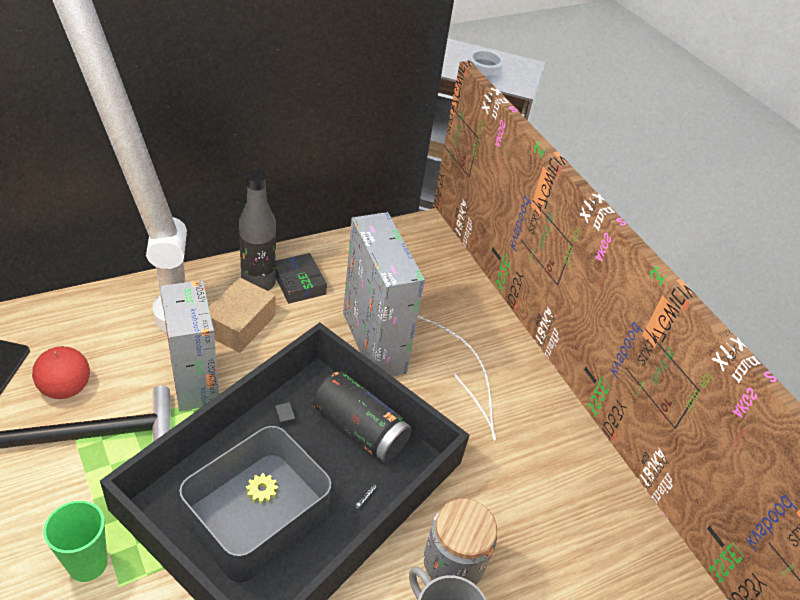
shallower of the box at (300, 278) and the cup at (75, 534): cup
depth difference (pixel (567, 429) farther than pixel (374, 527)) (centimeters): 23.9
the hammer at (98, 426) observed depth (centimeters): 111.6
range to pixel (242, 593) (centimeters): 99.4
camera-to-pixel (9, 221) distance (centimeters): 130.0
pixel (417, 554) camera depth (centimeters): 106.3
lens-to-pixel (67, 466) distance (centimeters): 109.4
